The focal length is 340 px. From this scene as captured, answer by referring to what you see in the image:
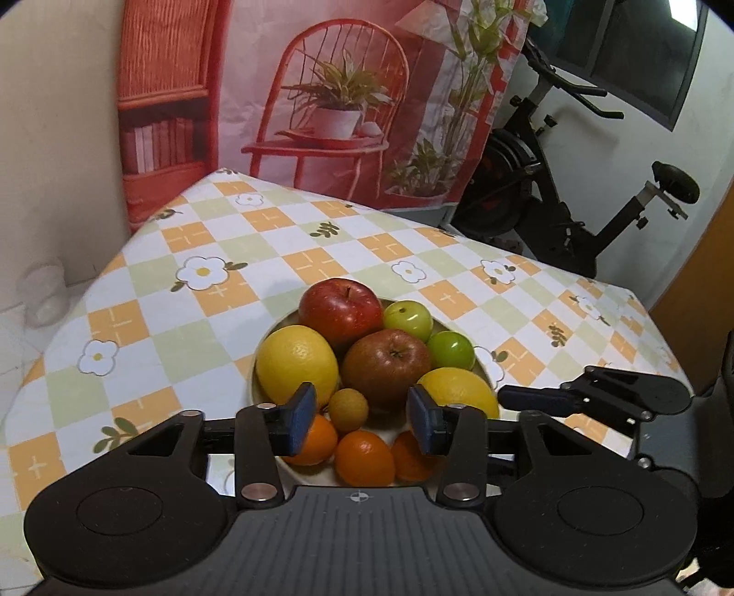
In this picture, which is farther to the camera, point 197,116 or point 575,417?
point 197,116

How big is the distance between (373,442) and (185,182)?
2.281 feet

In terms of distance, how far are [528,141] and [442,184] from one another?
1.382 feet

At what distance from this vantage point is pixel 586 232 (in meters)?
1.08

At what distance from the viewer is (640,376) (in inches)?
6.83

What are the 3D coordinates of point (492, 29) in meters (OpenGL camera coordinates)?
(0.441, 0.934, -0.790)

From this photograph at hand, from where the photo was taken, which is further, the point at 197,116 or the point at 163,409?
the point at 197,116

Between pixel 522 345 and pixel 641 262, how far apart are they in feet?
4.29

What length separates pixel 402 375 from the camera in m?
0.22

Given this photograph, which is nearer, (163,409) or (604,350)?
(163,409)

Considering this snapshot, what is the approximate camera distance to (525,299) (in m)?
0.44

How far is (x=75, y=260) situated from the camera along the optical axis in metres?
0.80

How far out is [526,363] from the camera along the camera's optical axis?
0.34 meters

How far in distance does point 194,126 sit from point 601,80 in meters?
1.70

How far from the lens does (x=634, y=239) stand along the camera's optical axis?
3.673ft

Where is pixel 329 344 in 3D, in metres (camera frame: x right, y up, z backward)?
(-0.022, -0.025, -0.253)

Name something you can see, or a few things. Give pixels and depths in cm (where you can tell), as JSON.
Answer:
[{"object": "plate", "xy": [482, 366]}, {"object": "little round brown fruit", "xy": [348, 409], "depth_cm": 21.0}, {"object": "exercise bike", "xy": [552, 222], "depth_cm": 114.7}, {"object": "desk", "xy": [183, 321], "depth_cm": 27.9}, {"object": "small oranges", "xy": [364, 458], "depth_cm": 19.7}]

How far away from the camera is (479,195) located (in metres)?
1.38
